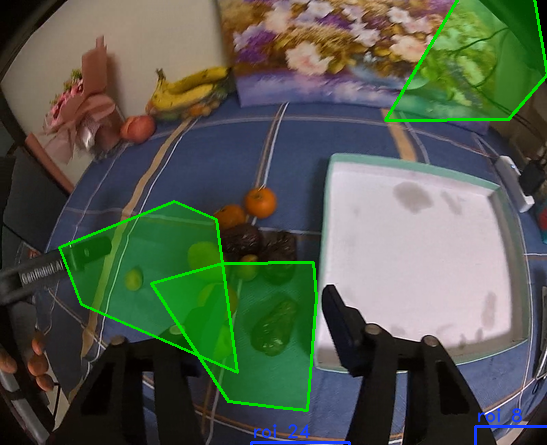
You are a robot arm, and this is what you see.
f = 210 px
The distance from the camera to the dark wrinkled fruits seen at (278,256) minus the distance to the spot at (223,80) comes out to -17.8 cm.
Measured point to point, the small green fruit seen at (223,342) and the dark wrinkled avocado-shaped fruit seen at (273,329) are 4.5 cm apart.
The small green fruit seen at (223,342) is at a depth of 15.9 cm.
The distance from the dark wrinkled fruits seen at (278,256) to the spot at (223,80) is 42.0 cm.
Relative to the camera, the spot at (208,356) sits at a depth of 7.3 cm.
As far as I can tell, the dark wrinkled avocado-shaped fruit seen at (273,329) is 16.1 cm from the camera.
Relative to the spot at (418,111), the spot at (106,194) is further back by 5.3 cm.
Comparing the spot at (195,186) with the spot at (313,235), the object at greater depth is the spot at (195,186).
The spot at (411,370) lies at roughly 5.6 cm from the camera.
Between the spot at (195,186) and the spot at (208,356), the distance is 26.3 cm.
